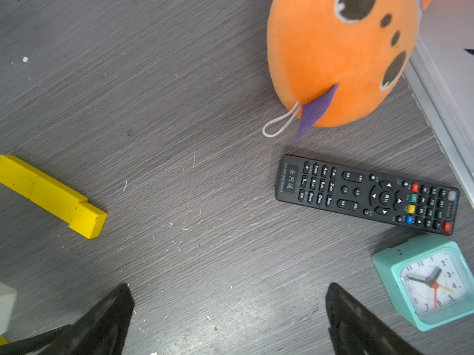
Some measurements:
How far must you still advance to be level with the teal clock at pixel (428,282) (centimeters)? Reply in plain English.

Looking down the gripper's axis, the fingertips are behind the teal clock at pixel (428,282) by 5.9 centimeters.

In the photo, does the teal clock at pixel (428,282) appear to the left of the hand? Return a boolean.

false

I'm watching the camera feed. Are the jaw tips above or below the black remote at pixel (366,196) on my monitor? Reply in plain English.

In the image, the jaw tips are below the black remote at pixel (366,196).

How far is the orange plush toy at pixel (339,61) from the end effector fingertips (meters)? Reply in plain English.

Measured at the fingertips, my distance to the orange plush toy at pixel (339,61) is 0.146 meters.

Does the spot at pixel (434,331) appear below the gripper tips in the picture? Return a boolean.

True.

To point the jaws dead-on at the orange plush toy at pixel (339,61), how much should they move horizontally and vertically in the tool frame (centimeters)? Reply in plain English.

To center the orange plush toy at pixel (339,61) on the tool axis, the gripper moves 6.9 centimeters to the right and 9.4 centimeters up.

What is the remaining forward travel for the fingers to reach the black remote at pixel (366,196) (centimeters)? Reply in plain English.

In the pointing direction, the distance still to close between the jaws and the black remote at pixel (366,196) is 10.3 centimeters.

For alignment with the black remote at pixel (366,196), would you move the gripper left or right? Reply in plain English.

Relative to the gripper, the black remote at pixel (366,196) is on the right.

